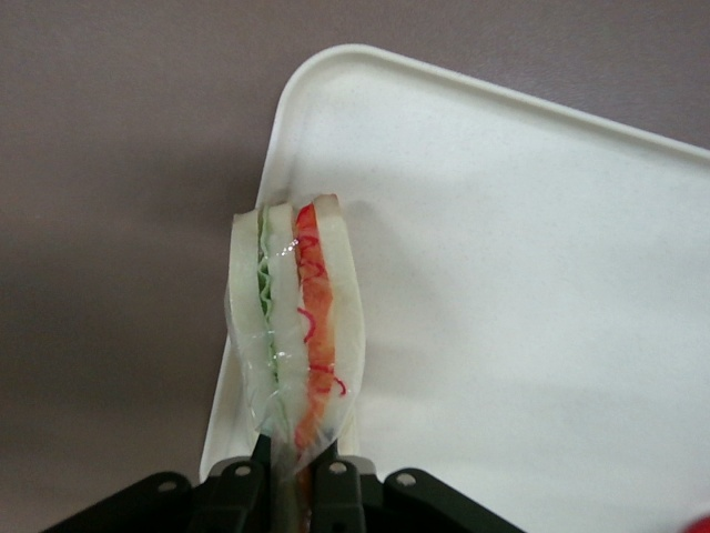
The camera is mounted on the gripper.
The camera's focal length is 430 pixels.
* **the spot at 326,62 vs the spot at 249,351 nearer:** The spot at 249,351.
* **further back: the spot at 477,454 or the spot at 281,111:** The spot at 477,454.
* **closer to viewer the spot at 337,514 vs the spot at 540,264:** The spot at 337,514.
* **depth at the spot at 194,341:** 0.245 m.
